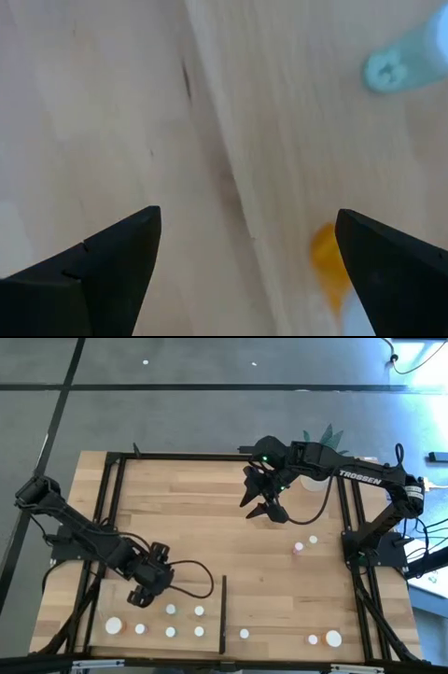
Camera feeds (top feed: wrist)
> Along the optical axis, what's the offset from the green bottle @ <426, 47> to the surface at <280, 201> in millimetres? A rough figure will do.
Approx. 66 millimetres
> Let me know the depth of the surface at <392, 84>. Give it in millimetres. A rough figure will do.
Approx. 142 millimetres
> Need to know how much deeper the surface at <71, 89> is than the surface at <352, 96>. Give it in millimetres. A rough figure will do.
Approx. 51 millimetres
